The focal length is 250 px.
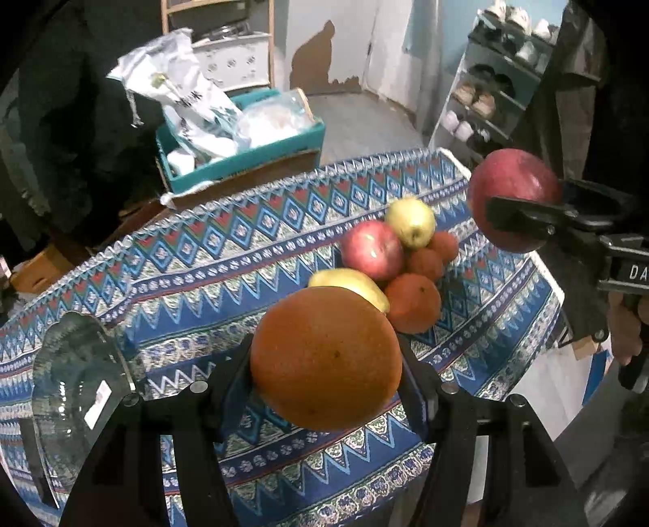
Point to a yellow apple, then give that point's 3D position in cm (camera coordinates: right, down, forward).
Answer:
(411,222), at (10.4, -6.0, 27.7)

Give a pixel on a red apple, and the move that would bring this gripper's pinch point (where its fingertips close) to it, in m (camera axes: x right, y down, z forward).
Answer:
[372, 249], offset (0.051, -0.059, 0.118)

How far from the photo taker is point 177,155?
1.414ft

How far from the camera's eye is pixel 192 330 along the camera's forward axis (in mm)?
222

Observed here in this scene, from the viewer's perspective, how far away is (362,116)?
4.121 ft

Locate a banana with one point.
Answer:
(351, 286)

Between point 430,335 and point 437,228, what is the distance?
17.7cm

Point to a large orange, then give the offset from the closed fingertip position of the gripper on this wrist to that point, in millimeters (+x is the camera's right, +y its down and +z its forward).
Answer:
[327, 359], offset (2, -8, -55)

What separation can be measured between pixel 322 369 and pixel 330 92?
1.872 m

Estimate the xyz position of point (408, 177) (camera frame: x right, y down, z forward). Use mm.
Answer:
(148, -165, 389)

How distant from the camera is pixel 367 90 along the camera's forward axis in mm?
1463

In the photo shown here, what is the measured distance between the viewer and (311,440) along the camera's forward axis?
19.2cm

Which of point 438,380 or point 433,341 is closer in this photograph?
point 438,380

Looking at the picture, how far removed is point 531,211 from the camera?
8.4cm

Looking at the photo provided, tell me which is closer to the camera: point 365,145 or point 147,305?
point 147,305

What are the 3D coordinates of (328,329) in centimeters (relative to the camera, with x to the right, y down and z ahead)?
(0.2, 1.8, 8.0)

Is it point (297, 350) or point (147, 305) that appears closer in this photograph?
point (297, 350)

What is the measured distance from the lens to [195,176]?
0.379 m

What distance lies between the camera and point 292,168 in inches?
20.29

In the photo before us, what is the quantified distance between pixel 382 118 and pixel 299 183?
51.84 inches

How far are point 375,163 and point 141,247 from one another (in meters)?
0.366
